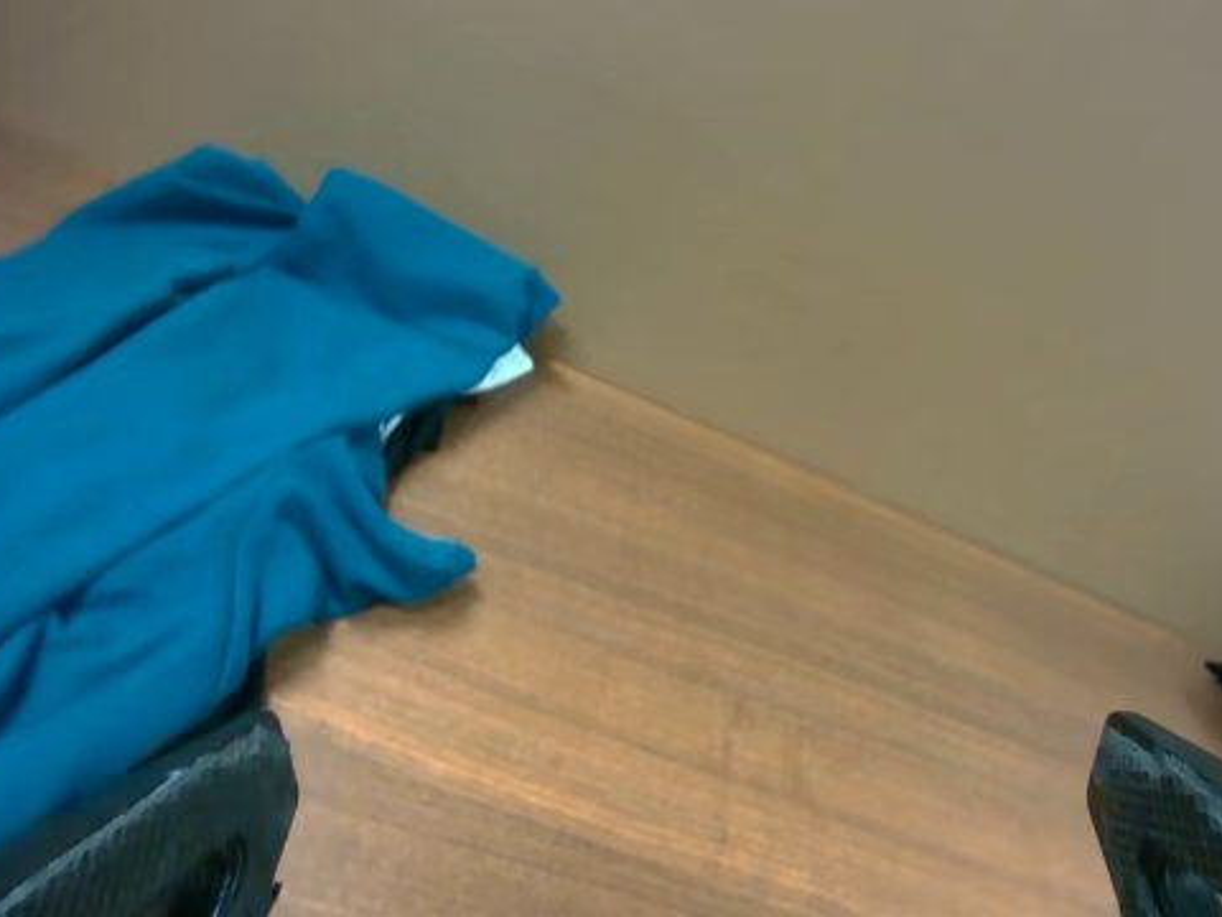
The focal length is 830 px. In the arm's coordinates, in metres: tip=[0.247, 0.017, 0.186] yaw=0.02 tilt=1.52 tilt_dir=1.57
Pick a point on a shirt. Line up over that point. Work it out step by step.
Shirt: pixel (113, 434)
Spot straight below the gripper: below the picture
Gap right in the picture ~ -0.182 m
Gap up in the picture ~ 0.219 m
Picture right, in the arm's axes = (cos(yaw), sin(yaw)) = (cos(0.02), sin(0.02)) = (1.000, 0.020)
Picture up, in the arm's axes = (-sin(yaw), cos(yaw)) = (-0.020, 1.000)
Move = gap right * picture right + gap up * picture up = -0.182 * (1.000, 0.020) + 0.219 * (-0.020, 1.000) = (-0.186, 0.215) m
New position = tip + move = (0.247, 0.017) + (-0.186, 0.215) = (0.061, 0.232) m
Length of the move = sqrt((-0.186)**2 + 0.215**2) = 0.284 m
Lined up before moving (within 0.02 m)? 0.284 >= 0.02, so no
